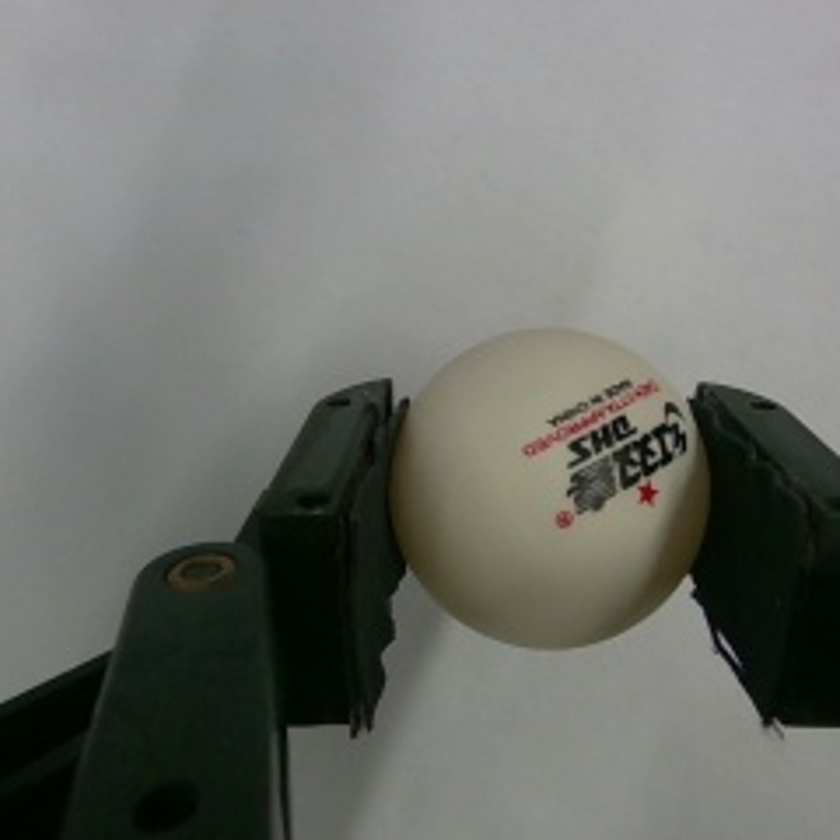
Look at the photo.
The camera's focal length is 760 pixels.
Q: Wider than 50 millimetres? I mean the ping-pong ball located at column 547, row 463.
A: No.
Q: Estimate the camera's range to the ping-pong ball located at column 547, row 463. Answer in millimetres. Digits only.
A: 70
